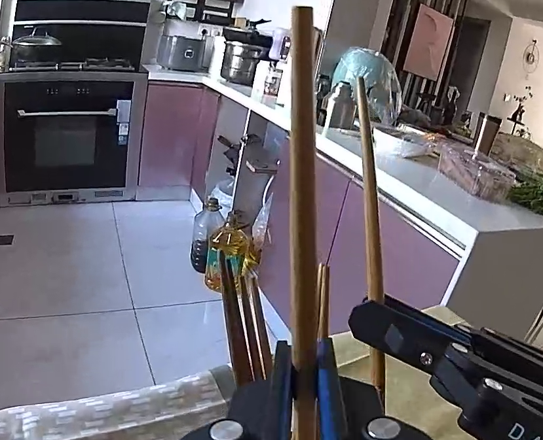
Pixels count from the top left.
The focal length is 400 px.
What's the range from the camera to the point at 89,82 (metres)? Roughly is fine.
1.95 m
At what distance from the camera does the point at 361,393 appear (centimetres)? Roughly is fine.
9 cm
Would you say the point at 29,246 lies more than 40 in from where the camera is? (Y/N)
Y
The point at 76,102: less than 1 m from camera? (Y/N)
N
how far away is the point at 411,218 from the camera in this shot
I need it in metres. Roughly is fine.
0.86 m
